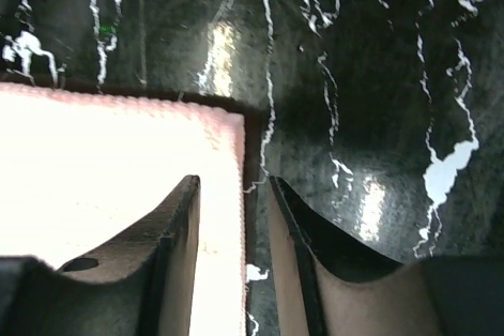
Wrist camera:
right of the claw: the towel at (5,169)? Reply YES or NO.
NO

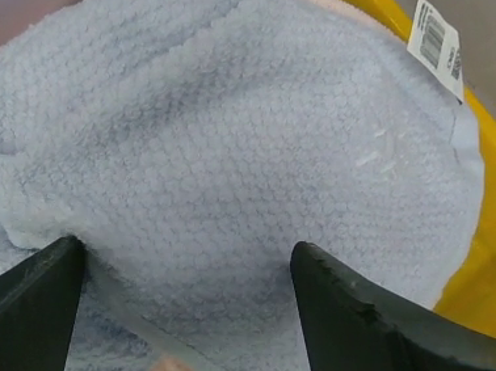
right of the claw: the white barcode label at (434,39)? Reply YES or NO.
YES

